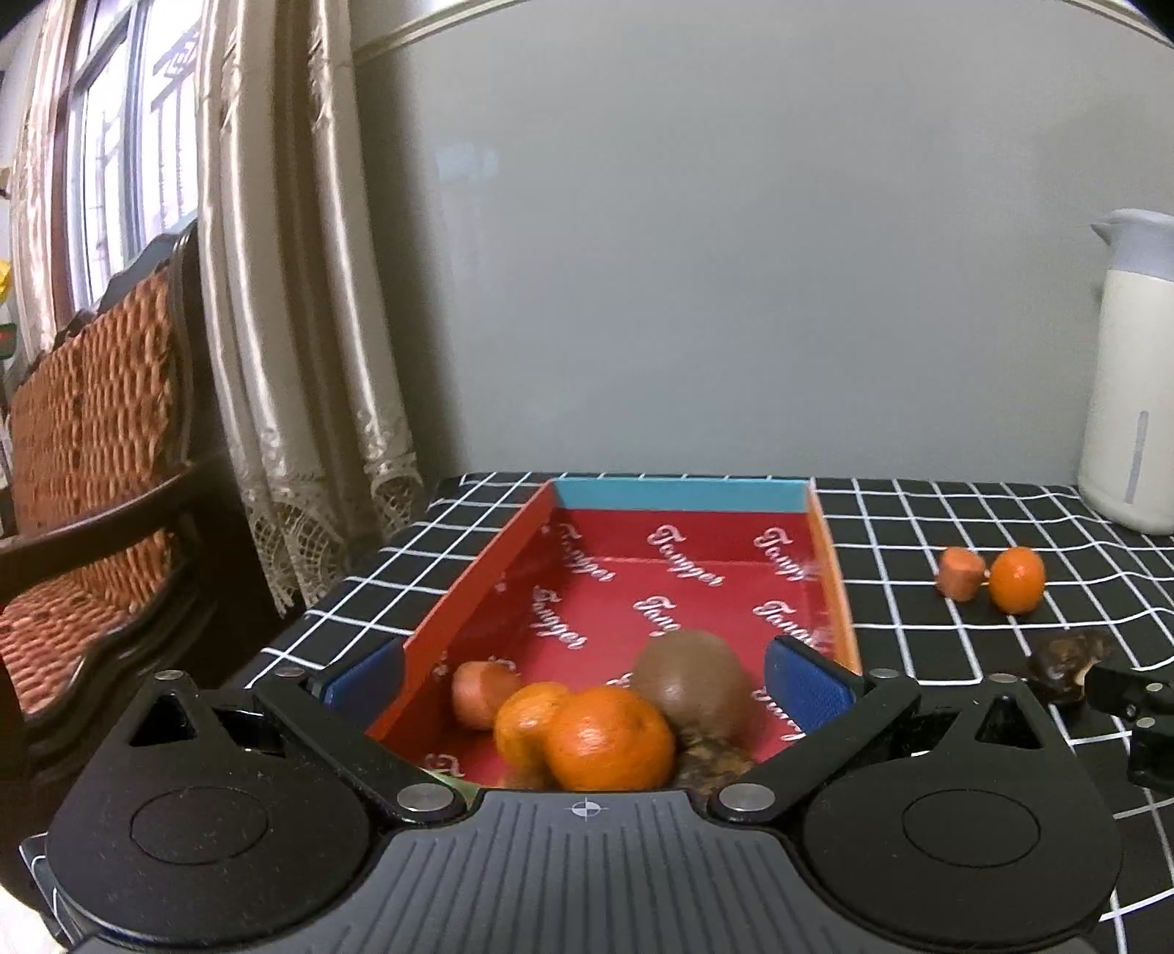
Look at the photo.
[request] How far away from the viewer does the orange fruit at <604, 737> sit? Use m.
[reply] 0.160 meters
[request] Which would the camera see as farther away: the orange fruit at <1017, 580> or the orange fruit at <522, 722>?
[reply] the orange fruit at <1017, 580>
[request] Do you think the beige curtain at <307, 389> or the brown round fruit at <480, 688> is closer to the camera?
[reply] the brown round fruit
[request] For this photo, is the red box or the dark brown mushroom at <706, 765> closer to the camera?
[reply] the dark brown mushroom
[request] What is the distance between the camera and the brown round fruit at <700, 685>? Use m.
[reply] 0.192 meters
